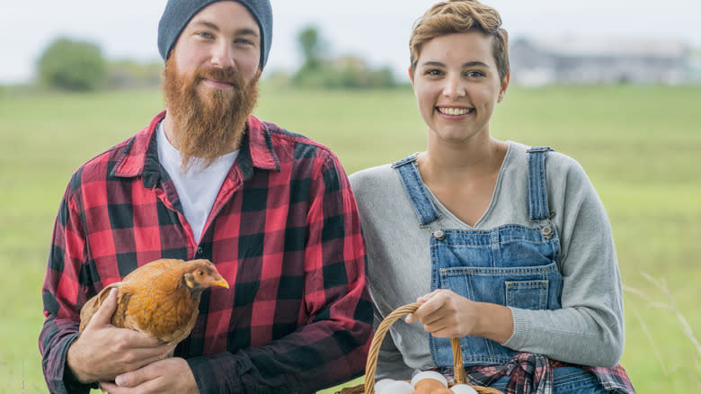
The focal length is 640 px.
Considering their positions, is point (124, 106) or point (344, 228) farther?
point (124, 106)

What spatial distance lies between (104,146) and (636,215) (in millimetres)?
15664

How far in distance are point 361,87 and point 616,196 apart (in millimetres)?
23159

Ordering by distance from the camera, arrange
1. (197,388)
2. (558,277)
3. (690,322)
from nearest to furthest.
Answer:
(197,388), (558,277), (690,322)

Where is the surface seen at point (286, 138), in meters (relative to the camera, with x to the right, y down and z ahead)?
(-0.26, -0.24, 2.62)

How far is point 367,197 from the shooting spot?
9.24 feet

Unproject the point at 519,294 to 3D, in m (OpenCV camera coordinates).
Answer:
(0.67, 0.39, 2.53)

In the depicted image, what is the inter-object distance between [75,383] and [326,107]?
28.7 m

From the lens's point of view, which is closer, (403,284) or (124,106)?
(403,284)

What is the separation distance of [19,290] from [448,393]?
6.92m

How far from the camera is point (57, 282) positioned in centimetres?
249

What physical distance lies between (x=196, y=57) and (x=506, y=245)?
140 centimetres

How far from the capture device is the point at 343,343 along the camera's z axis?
238 cm

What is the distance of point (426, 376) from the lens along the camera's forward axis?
2.25 meters

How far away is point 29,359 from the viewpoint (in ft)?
15.7

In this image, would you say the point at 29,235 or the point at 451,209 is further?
the point at 29,235

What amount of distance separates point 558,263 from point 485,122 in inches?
25.5

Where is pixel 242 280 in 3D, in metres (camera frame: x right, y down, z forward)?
(-0.41, 0.31, 2.40)

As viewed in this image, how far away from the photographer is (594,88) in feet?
101

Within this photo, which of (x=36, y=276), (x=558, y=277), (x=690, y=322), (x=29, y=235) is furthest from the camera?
(x=29, y=235)

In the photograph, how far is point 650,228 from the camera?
11.2 metres

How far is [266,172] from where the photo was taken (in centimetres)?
249

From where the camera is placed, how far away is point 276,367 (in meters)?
2.30
